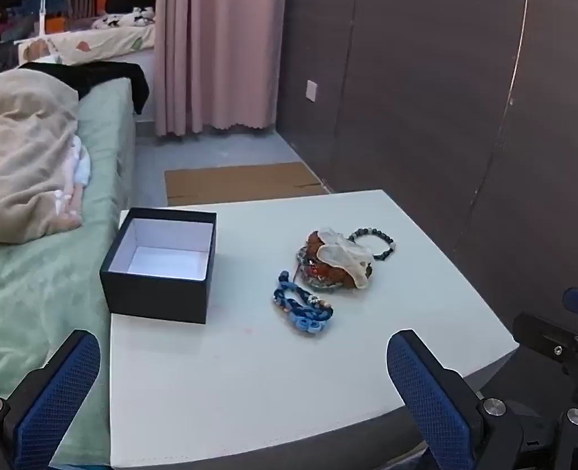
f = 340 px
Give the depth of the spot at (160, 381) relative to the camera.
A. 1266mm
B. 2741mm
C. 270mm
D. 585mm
C.
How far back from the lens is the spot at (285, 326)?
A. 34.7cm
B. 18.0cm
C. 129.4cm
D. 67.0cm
A.
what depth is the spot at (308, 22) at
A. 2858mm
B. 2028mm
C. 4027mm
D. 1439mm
D.
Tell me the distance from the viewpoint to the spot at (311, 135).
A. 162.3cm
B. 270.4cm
A.
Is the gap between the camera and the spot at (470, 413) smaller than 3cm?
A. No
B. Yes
A.
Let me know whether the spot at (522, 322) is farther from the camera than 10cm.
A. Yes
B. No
A.
